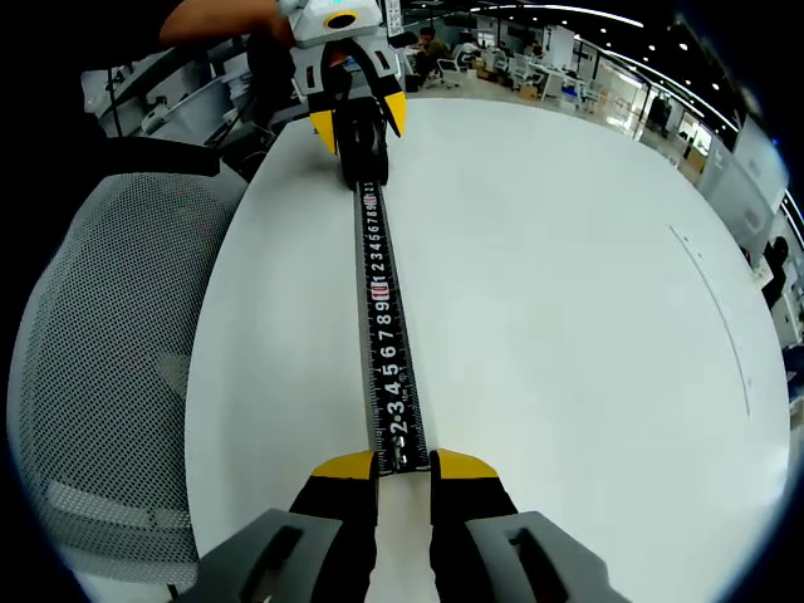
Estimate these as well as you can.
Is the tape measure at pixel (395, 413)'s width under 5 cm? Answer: yes
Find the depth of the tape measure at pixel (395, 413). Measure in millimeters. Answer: About 118 mm.
